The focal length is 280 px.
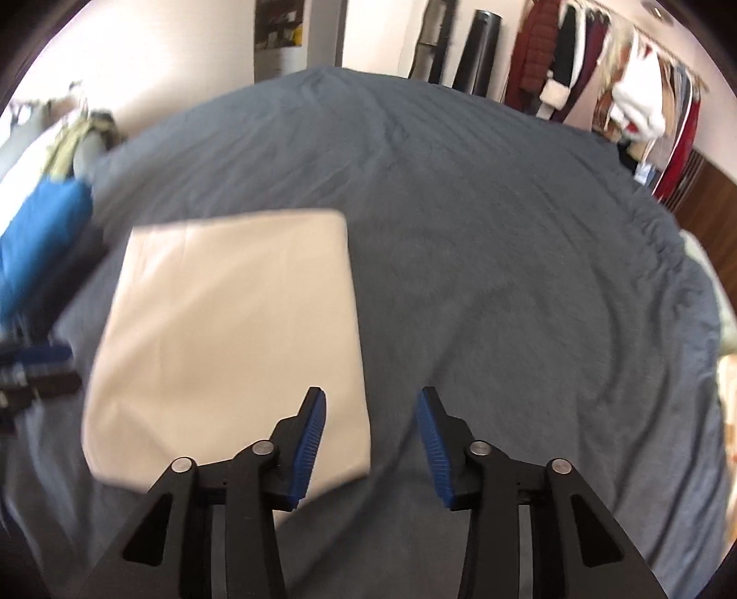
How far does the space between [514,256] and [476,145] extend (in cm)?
34.7

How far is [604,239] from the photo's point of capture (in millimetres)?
362

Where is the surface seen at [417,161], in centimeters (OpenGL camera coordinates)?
(7.0, 24.2, -39.2)

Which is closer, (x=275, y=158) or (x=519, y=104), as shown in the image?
(x=275, y=158)

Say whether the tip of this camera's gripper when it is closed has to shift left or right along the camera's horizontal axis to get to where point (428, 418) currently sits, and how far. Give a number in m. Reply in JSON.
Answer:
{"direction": "right", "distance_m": 0.019}

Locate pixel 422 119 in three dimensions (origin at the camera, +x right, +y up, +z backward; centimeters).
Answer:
(11.8, 46.0, -54.0)

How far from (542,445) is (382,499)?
0.130 meters

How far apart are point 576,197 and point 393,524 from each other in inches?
24.66

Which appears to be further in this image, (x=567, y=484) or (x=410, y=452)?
(x=410, y=452)

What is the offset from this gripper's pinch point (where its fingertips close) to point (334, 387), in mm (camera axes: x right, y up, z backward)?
(-26, -10, -54)

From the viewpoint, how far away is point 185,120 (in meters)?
0.523

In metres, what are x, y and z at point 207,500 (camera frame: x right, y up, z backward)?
(-0.048, -0.054, -0.060)

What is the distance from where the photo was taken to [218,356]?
172 millimetres

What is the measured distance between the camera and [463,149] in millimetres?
456

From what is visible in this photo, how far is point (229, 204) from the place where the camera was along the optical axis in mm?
288

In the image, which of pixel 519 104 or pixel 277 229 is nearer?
pixel 277 229

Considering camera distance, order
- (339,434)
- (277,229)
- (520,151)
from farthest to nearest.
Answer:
1. (520,151)
2. (277,229)
3. (339,434)

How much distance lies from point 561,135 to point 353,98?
2.527ft

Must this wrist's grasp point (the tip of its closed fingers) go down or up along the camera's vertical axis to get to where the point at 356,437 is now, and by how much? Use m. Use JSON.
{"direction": "down", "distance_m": 0.037}

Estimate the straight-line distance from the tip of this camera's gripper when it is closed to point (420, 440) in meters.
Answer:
0.071

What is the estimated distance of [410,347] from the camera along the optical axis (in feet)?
0.698

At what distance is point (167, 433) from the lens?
0.447 ft

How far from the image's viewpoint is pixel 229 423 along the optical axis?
15.1 centimetres

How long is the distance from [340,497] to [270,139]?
0.520 meters

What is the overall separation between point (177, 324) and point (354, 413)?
148mm

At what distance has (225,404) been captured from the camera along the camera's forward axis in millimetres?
157

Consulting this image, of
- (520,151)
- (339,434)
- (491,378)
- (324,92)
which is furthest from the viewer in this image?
(324,92)
